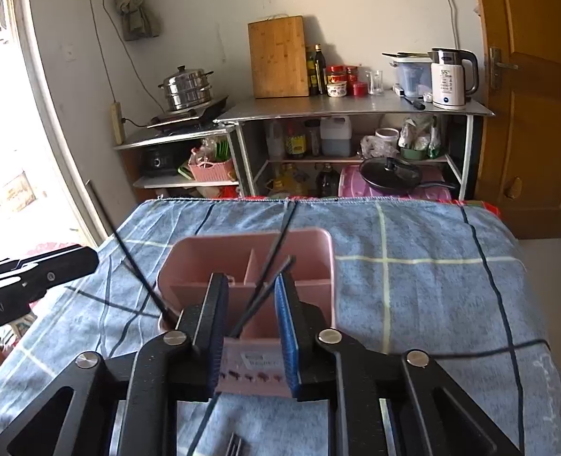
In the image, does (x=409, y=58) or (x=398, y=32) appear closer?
(x=409, y=58)

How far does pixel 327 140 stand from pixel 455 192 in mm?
711

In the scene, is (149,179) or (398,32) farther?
(149,179)

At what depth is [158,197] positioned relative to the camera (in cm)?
167.2

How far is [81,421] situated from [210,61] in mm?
1780

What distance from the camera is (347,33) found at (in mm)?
1214

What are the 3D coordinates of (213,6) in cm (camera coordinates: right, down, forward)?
(-34.7, -124.8, 124.9)

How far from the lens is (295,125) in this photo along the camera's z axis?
4.812ft

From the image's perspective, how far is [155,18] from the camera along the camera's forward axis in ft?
4.303

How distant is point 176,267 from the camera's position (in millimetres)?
258

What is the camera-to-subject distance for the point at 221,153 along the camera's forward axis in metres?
1.335

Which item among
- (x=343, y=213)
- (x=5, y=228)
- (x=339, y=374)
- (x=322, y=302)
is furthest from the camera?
(x=5, y=228)

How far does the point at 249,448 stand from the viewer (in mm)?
217

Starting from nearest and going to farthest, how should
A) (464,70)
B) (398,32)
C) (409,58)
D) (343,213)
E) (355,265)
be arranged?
1. (355,265)
2. (343,213)
3. (464,70)
4. (409,58)
5. (398,32)

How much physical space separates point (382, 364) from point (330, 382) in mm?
16

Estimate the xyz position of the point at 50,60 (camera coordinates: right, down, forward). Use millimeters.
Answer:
(-1070, -788, 864)

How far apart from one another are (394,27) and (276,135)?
887 millimetres

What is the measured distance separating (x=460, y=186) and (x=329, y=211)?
3.181 feet

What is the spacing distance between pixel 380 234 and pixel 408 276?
9.8 centimetres

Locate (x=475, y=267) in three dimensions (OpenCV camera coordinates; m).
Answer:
(0.286, 0.062, 0.349)

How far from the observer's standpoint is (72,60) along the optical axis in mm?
975

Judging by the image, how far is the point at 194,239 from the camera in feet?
0.896

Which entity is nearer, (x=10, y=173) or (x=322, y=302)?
(x=322, y=302)
